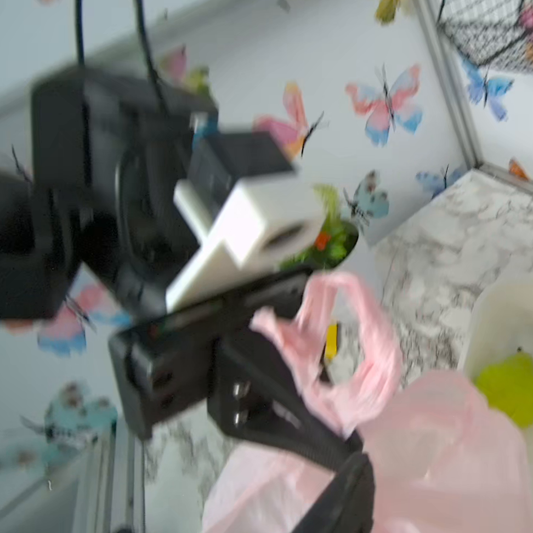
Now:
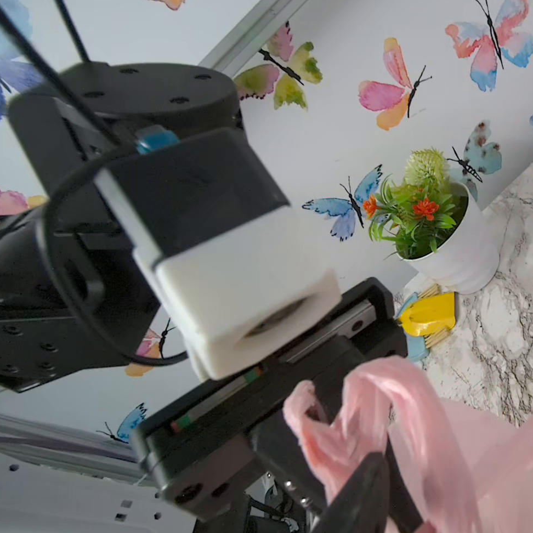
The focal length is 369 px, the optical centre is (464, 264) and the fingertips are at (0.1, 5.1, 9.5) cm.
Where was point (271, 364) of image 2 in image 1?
[233, 302]
